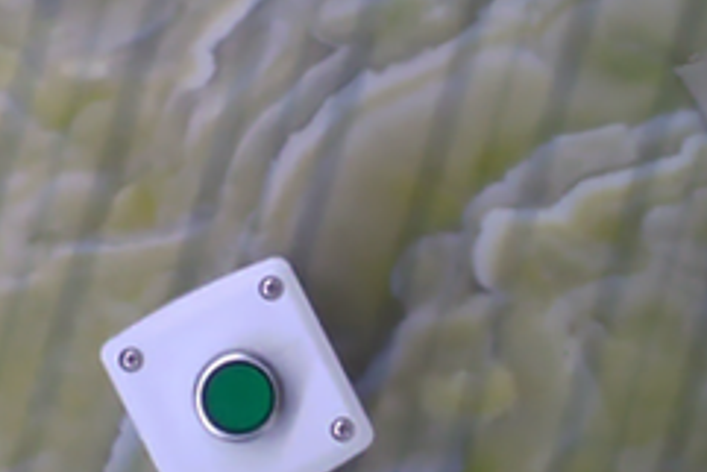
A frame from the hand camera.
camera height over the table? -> Around 50.8 cm
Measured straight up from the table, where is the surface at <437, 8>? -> Around 0.0 cm
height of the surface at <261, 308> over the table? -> Around 7.3 cm
